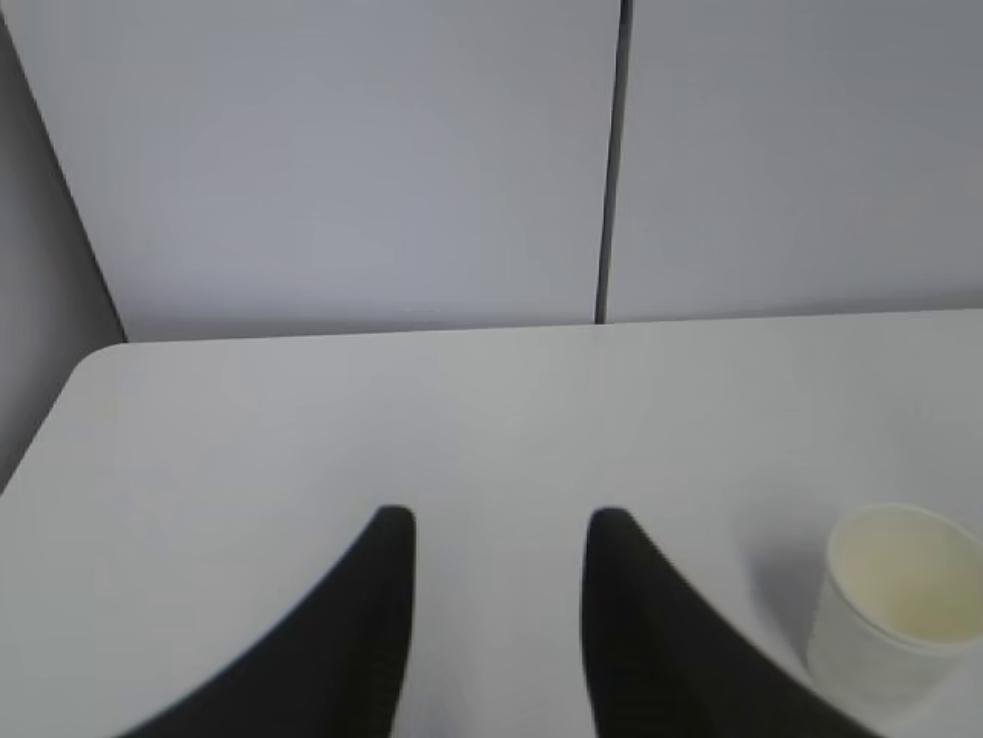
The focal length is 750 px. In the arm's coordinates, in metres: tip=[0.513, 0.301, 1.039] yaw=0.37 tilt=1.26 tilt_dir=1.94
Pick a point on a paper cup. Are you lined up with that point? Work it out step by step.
Paper cup: at (899, 608)
Going straight down, the gripper lands: below the image
Gap right in the image ≈ 0.186 m
Gap up in the image ≈ 0.129 m
Image right, in the arm's axes = (cos(yaw), sin(yaw)) = (cos(0.37), sin(0.37)) = (0.932, 0.362)
Image up, in the arm's axes = (-sin(yaw), cos(yaw)) = (-0.362, 0.932)
Move = gap right × image right + gap up × image up = 0.186 × (0.932, 0.362) + 0.129 × (-0.362, 0.932) = (0.127, 0.188) m
Goal = tip + move = (0.513, 0.301) + (0.127, 0.188) = (0.640, 0.489) m
Length of the move = √(0.127² + 0.188²) = 0.227 m
Lined up (within 0.02 m)? 0.227 ≥ 0.02, so no
